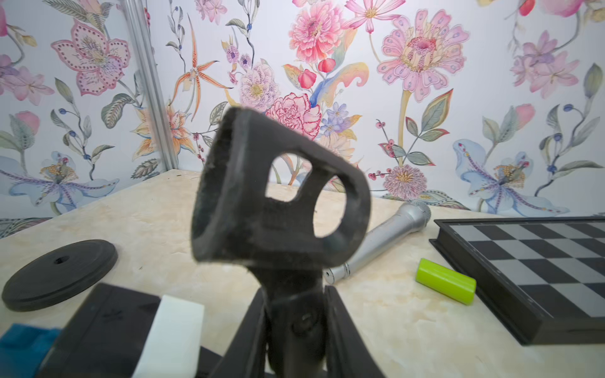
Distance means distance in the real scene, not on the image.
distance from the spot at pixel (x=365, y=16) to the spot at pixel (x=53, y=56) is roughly 66.9 cm
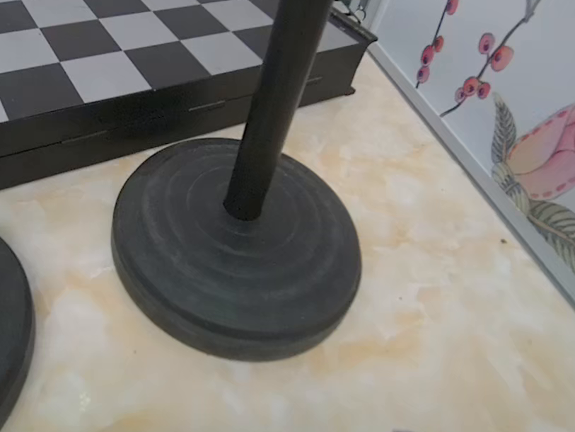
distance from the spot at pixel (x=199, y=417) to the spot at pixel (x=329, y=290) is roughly 7.5 cm
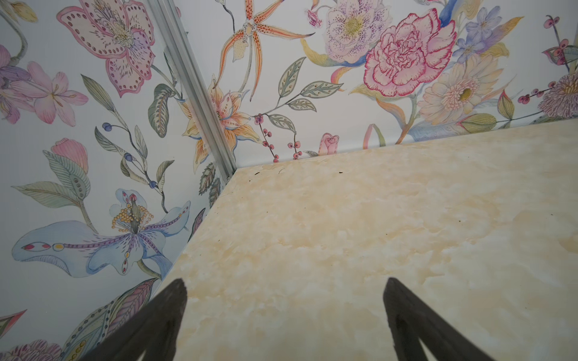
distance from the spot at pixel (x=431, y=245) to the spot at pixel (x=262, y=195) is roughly 26.9 cm
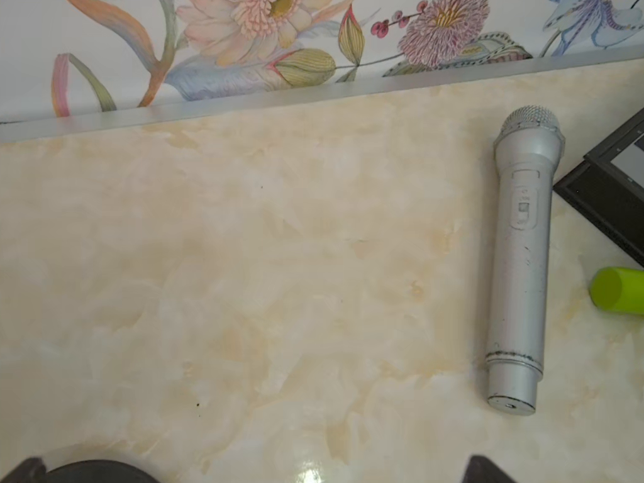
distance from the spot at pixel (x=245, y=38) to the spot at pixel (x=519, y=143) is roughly 23.3 cm
